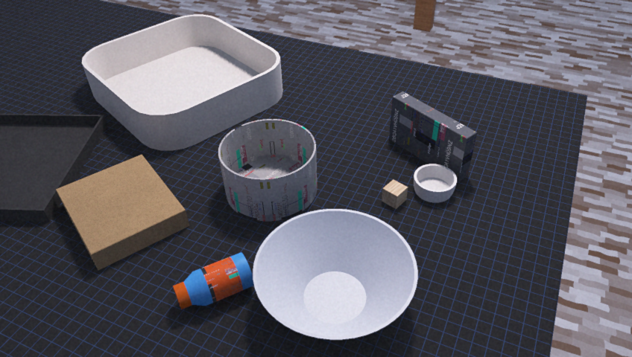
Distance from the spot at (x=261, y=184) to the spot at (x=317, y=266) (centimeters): 13.3
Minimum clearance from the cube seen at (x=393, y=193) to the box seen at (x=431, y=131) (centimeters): 8.6
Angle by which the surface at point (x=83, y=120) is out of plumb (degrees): 0
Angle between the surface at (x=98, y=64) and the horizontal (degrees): 90
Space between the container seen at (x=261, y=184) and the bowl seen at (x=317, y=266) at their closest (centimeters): 5.7
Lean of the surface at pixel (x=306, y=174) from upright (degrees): 0
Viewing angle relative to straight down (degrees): 48
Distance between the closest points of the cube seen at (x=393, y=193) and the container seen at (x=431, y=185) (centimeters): 1.7
